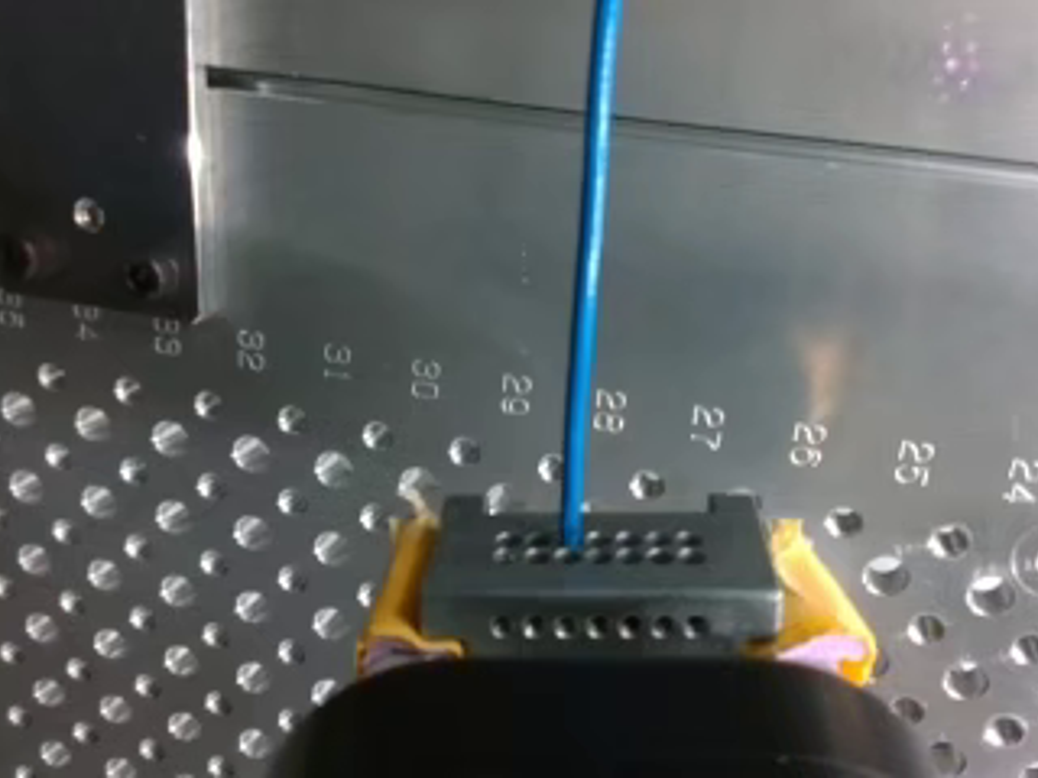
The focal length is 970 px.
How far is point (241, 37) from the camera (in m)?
0.19
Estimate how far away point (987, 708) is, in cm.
20.2
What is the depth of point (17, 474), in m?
0.24
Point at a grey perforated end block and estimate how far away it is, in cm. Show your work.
Pixel: (666, 588)
Edges: (426, 575), (773, 575)
Span in the image = 773 - 426 = 347 px
Real span ~ 3.9 cm
Distance from the camera = focal length * real span / span in the image = 970 * 3.9 / 347 = 10.9 cm
